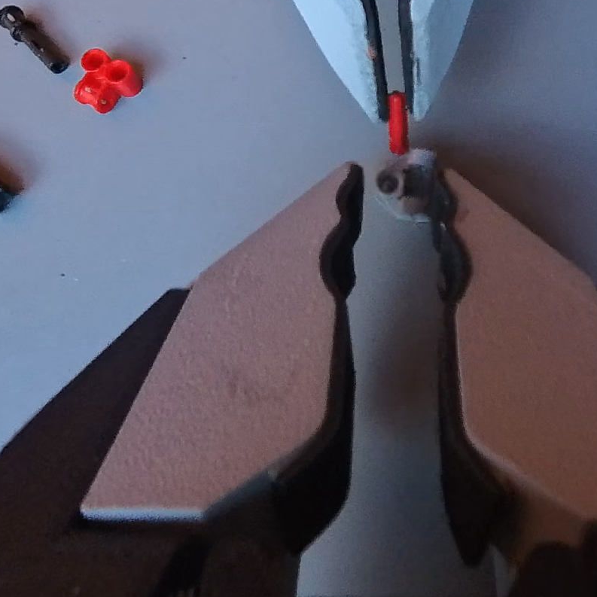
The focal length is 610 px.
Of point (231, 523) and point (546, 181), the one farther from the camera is point (546, 181).
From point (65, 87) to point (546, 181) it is 14.0 centimetres.
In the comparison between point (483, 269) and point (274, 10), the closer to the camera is point (483, 269).
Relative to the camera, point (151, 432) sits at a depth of 7.9 centimetres.
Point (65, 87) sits 18.4 centimetres from the camera.
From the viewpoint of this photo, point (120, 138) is 17.7 centimetres away.
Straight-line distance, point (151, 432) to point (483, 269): 5.4 centimetres.
